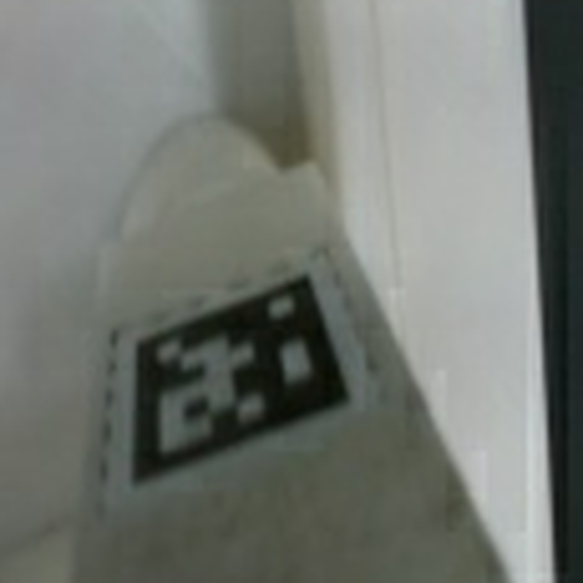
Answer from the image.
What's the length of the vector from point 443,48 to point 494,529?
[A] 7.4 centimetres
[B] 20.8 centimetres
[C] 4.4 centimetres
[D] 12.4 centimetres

C

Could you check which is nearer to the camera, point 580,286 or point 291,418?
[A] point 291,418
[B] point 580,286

A

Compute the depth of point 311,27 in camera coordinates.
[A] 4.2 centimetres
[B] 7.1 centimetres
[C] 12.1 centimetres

C

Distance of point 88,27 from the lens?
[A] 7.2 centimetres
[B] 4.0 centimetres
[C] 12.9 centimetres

C

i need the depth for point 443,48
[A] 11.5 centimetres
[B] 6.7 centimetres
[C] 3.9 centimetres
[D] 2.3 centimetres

A

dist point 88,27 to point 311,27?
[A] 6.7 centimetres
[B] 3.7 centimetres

B

